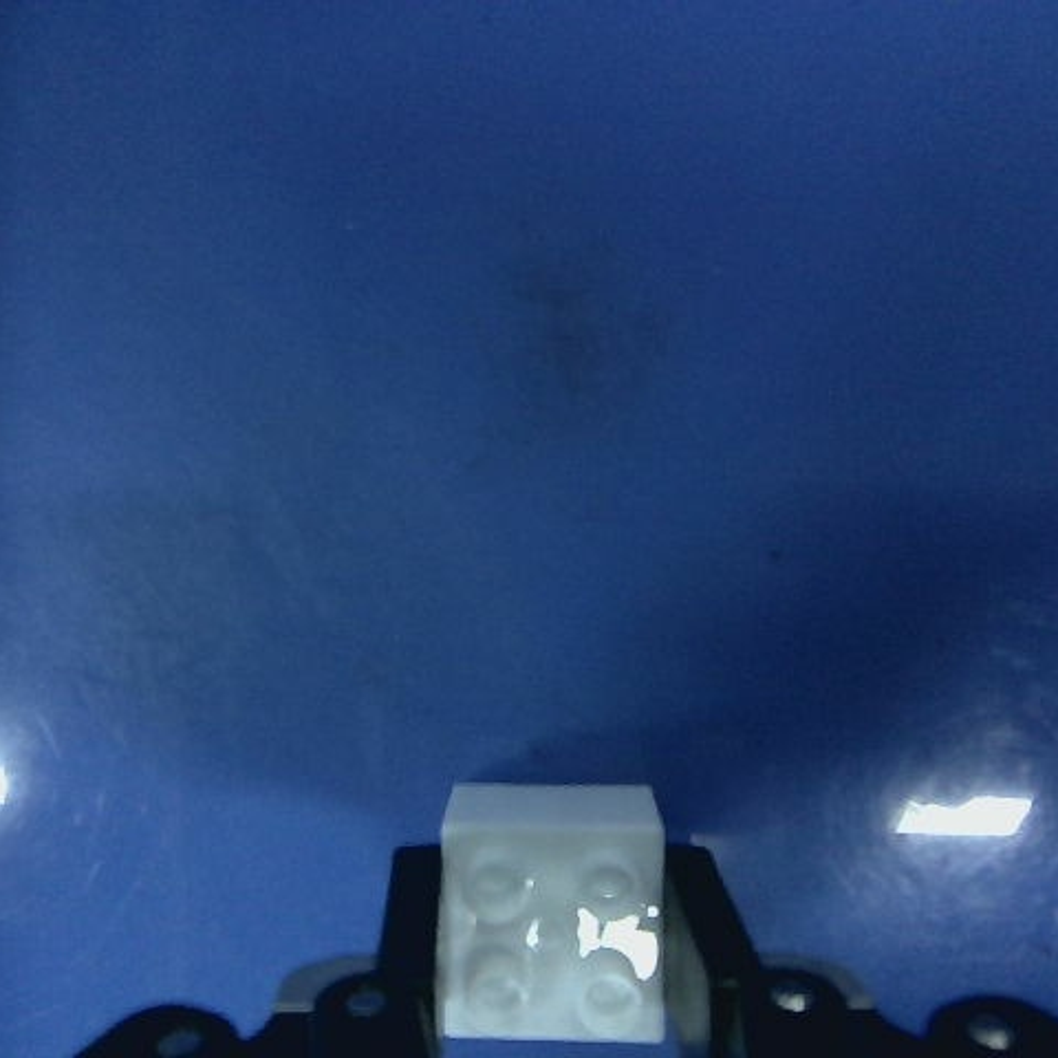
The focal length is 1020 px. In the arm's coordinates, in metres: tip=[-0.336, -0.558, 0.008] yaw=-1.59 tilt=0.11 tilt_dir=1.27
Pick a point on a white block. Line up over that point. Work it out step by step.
White block: pixel (556, 904)
Going straight down, the gripper lands at: (561, 899)
Gap right in the picture ≈ 0.000 m
Gap up in the picture ≈ 0.007 m
Picture right, in the arm's axes = (cos(yaw), sin(yaw)) = (cos(-1.59), sin(-1.59)) = (-0.019, -1.000)
Picture up, in the arm's axes = (-sin(yaw), cos(yaw)) = (1.000, -0.019)
Move = gap right * picture right + gap up * picture up = 0.000 * (-0.019, -1.000) + 0.007 * (1.000, -0.019) = (0.007, 0.000) m
New position = tip + move = (-0.336, -0.558) + (0.007, 0.000) = (-0.329, -0.558) m
Length of the move = sqrt(0.007^2 + 0.000^2) = 0.007 m
Lined up before the move (within 0.02 m)? 0.007 < 0.02, so yes
